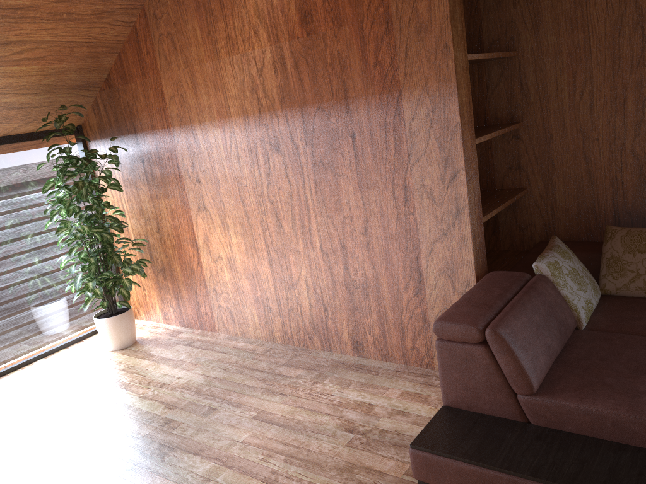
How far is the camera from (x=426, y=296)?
283 centimetres

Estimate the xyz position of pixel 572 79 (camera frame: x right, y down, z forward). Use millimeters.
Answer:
(1254, -865, 2919)

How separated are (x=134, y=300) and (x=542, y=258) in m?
3.20

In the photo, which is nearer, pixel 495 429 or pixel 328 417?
pixel 495 429

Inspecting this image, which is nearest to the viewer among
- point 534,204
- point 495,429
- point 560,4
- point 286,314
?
point 495,429

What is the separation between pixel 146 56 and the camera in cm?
354

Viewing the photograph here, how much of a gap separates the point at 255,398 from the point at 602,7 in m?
2.63

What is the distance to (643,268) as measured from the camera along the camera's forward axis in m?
2.62

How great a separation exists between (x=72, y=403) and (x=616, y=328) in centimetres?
289

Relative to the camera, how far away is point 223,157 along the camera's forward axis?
339 centimetres

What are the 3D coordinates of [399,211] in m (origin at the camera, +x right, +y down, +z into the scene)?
(0.33, -0.17, 2.78)

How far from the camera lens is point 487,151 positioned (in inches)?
130

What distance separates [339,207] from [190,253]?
53.3 inches

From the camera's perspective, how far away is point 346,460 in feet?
7.56

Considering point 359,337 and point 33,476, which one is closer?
point 33,476

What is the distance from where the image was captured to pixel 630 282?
104 inches

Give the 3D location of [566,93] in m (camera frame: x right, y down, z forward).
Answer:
(1.24, -0.80, 2.96)

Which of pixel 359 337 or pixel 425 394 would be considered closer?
pixel 425 394

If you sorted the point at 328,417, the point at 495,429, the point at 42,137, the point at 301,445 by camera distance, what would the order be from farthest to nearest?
the point at 42,137 → the point at 328,417 → the point at 301,445 → the point at 495,429

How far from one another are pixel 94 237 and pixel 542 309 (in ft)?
9.47

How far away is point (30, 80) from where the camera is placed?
3.43 meters

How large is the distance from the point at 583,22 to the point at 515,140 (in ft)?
2.22

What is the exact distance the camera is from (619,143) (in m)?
2.88
